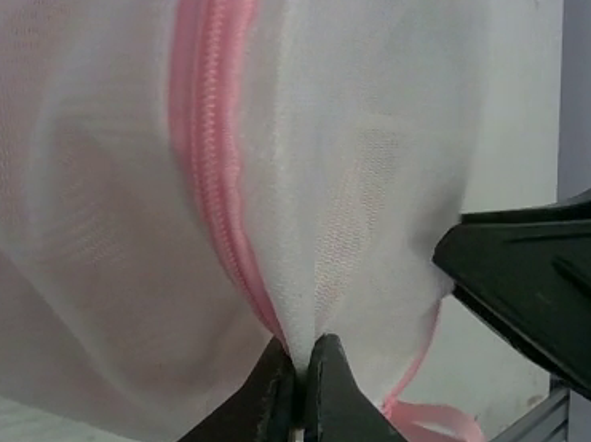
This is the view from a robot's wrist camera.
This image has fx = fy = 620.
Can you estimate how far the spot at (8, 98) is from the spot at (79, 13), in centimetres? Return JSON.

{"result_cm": 2.6}

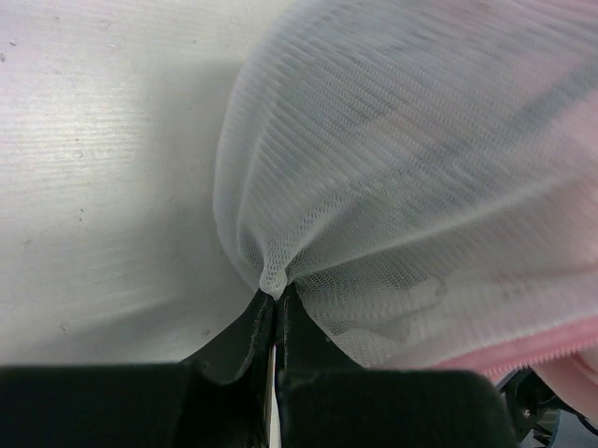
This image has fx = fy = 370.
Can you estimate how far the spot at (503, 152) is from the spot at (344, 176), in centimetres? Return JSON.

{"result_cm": 5.3}

